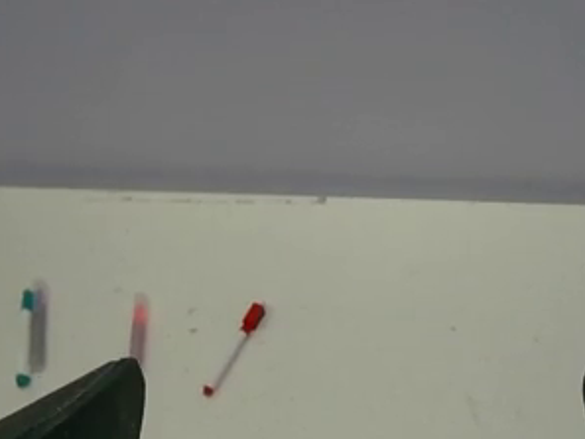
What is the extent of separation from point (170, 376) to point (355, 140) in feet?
1.04

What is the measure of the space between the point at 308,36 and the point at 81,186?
14.52 inches

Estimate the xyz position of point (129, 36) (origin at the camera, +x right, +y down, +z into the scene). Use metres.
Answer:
(-0.167, -0.188, 0.825)

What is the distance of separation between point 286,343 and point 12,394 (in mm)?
252

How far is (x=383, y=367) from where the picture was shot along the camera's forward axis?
0.69 m

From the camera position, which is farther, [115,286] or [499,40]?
[115,286]

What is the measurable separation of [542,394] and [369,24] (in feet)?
1.25

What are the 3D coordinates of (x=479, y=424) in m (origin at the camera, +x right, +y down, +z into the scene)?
(0.155, 0.169, 0.623)

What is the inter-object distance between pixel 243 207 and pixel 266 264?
0.10 metres

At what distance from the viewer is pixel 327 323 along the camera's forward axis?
0.73 metres

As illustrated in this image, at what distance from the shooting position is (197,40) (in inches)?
31.86

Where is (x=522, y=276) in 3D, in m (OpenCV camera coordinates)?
(0.226, 0.056, 0.742)

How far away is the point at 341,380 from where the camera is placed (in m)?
0.68

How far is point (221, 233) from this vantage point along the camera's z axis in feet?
2.81

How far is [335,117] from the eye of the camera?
0.83 meters

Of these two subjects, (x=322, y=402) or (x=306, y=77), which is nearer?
(x=322, y=402)

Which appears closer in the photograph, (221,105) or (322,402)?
(322,402)

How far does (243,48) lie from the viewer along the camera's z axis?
31.63 inches

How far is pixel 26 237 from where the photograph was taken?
0.90 m

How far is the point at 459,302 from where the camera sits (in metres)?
0.73

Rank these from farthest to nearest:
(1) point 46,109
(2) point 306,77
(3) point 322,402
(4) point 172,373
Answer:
(1) point 46,109
(2) point 306,77
(4) point 172,373
(3) point 322,402

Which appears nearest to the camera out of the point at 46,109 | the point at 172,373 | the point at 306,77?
the point at 172,373

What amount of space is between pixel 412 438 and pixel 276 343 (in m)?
0.16
